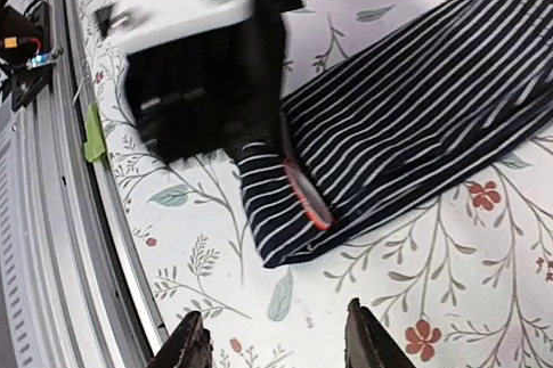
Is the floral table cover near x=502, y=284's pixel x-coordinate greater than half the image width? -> Yes.
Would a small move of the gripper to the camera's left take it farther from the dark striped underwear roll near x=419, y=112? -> Yes.
